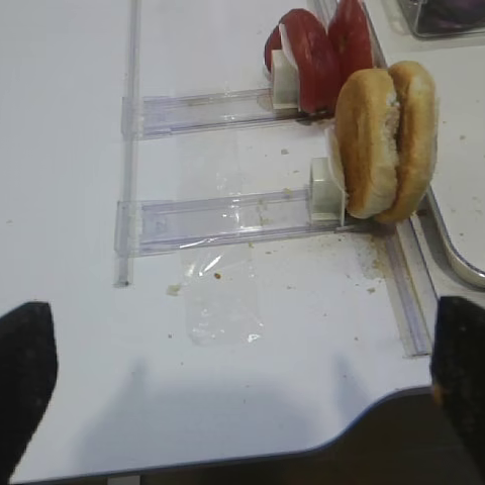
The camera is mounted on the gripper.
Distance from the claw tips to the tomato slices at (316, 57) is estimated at 0.257 metres.
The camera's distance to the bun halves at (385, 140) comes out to 0.253 metres.
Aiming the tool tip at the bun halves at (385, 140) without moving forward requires 0.074 metres right and 0.015 metres up.
